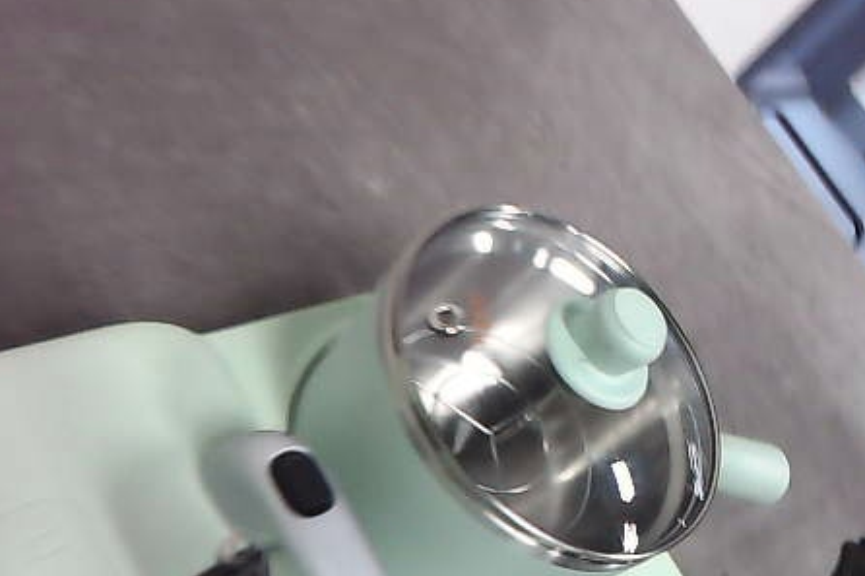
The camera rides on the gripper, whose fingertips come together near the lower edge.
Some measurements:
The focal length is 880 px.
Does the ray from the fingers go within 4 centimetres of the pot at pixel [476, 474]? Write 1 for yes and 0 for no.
0

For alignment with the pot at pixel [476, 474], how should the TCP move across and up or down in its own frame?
left: 3.0 centimetres; down: 7.6 centimetres

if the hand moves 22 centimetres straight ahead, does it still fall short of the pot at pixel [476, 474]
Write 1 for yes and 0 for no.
0

